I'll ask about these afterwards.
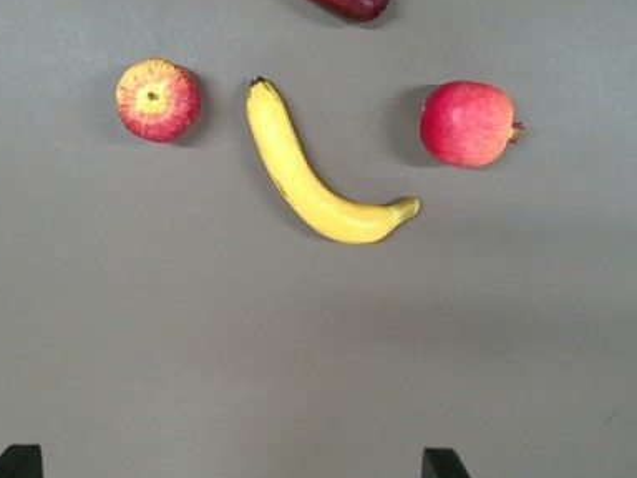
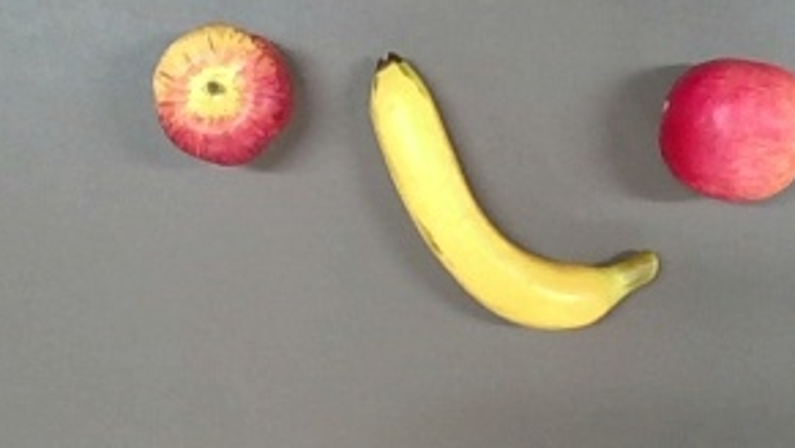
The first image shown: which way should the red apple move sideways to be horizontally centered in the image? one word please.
Right.
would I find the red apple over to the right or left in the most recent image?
Left.
